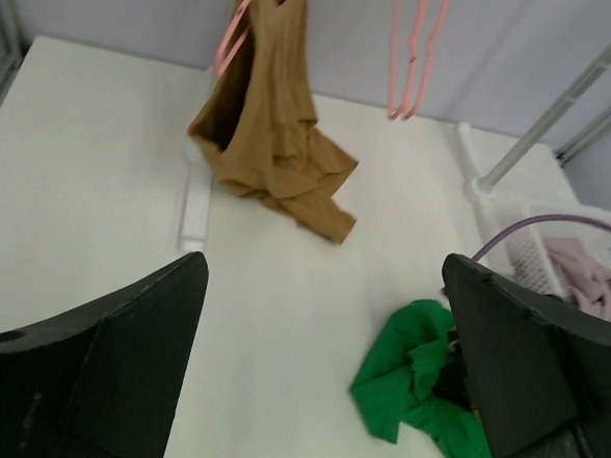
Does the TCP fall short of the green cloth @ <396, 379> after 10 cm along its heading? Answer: Nope
